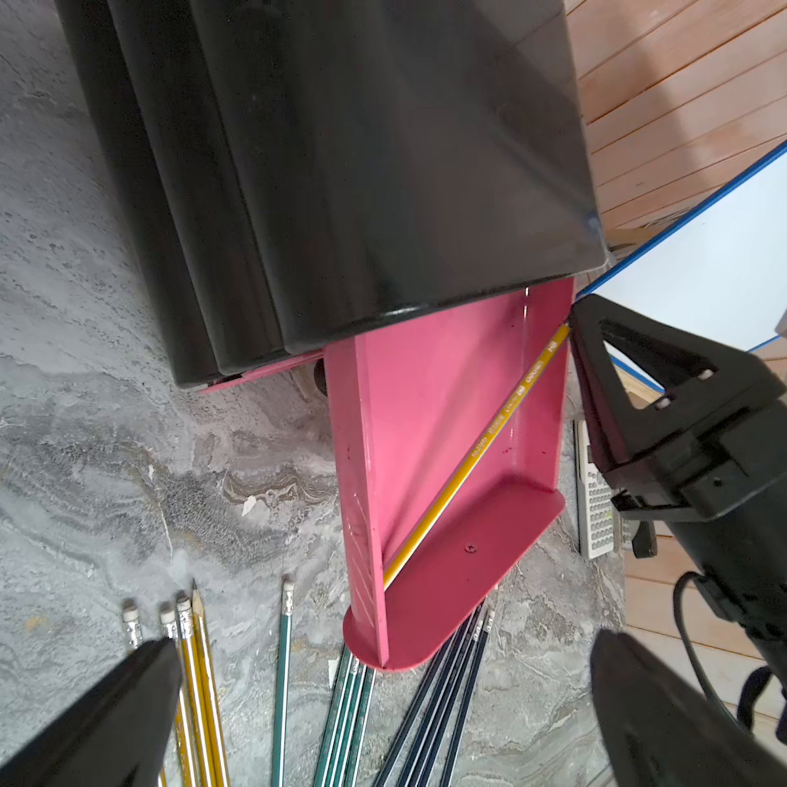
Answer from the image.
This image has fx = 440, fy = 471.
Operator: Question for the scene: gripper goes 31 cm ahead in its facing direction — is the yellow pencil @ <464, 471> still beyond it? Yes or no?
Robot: No.
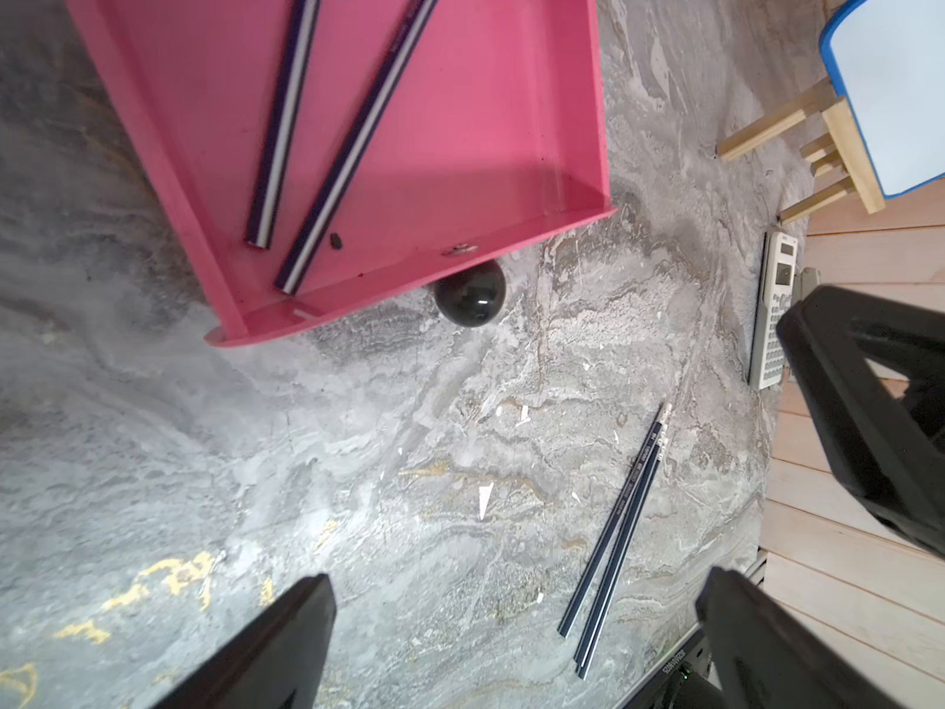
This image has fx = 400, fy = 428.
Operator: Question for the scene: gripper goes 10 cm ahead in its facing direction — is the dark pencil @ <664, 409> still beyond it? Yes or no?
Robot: Yes.
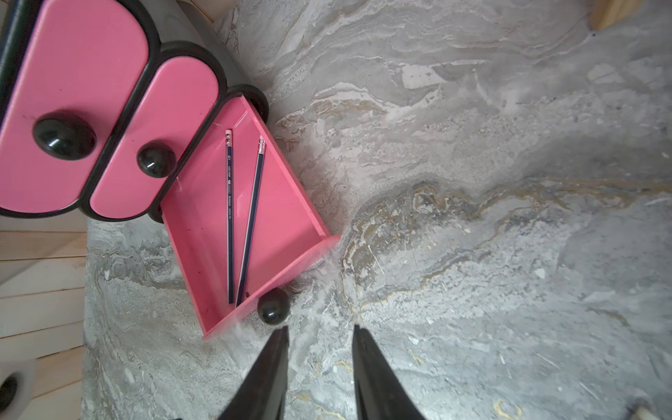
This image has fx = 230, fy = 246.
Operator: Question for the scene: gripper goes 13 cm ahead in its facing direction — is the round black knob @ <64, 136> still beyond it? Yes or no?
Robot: No.
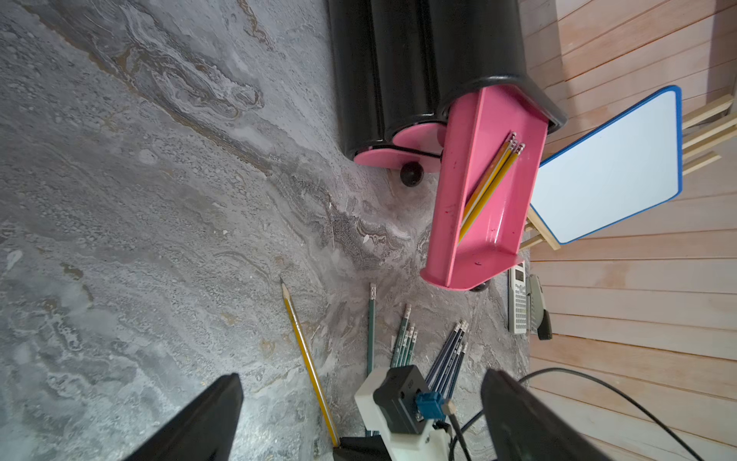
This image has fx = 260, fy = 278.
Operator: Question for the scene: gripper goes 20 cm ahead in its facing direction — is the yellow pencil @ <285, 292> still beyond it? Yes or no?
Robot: No.
